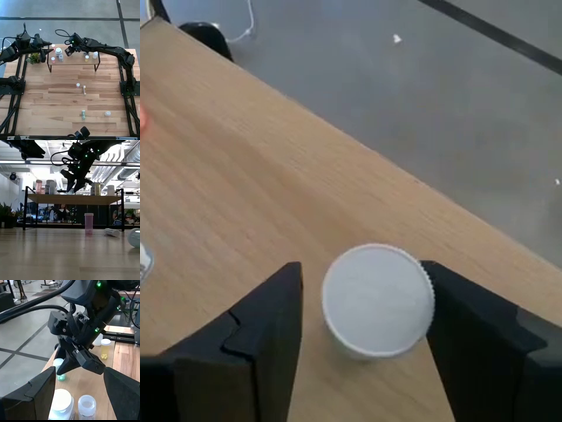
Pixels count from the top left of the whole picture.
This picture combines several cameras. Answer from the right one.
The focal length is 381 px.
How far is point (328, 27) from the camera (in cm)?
159.2
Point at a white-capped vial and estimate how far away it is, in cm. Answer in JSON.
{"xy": [378, 298], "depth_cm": 8.6}
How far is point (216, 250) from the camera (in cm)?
15.8
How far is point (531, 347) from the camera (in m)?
0.060
